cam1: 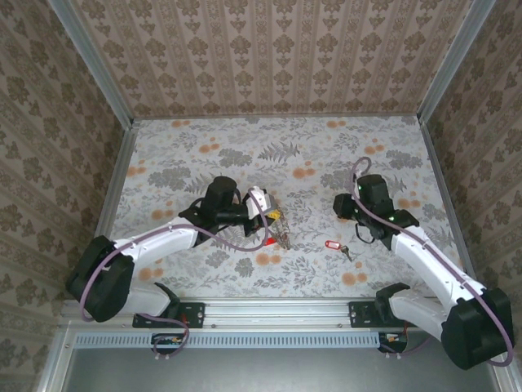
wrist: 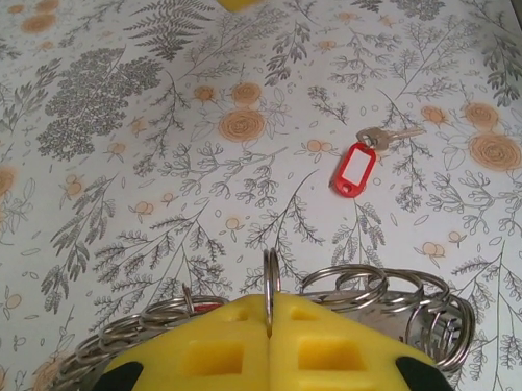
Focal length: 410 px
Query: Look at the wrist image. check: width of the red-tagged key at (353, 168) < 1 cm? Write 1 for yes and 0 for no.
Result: 0
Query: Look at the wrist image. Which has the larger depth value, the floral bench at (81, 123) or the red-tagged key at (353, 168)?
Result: floral bench
